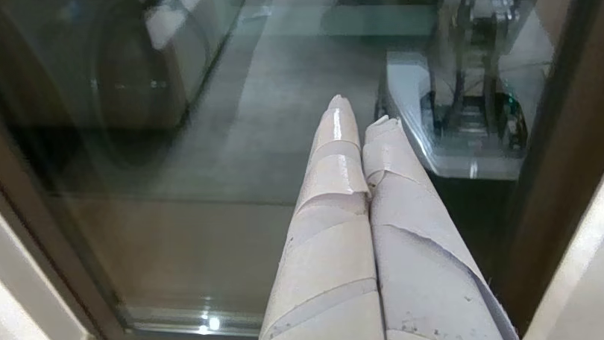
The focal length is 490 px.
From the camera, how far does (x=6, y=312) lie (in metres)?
0.98

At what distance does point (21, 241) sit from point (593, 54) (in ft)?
3.28

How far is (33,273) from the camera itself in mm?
985

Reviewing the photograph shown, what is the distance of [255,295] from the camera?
3.544 feet

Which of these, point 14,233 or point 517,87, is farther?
point 14,233

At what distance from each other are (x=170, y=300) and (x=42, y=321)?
26.5 centimetres

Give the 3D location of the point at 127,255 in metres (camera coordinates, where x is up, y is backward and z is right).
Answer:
(-0.180, -1.022, -0.364)

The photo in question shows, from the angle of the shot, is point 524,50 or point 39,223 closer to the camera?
point 524,50

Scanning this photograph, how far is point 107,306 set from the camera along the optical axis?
1099 mm

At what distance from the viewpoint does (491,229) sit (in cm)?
84.8

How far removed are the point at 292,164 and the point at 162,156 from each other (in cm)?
22.0

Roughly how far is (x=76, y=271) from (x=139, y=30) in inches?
23.11

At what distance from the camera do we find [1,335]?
104.5 centimetres

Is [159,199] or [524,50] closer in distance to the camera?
[524,50]

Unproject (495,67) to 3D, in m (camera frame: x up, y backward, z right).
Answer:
(0.138, -0.646, 0.263)

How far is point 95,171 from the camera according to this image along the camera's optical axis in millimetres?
856

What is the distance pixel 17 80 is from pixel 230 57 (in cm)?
32.9

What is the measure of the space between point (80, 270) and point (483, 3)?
90.8 cm

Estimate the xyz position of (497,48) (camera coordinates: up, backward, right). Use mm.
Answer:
(159, -628, 258)

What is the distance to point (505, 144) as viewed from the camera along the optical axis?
73.0 cm

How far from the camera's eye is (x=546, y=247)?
81.7cm
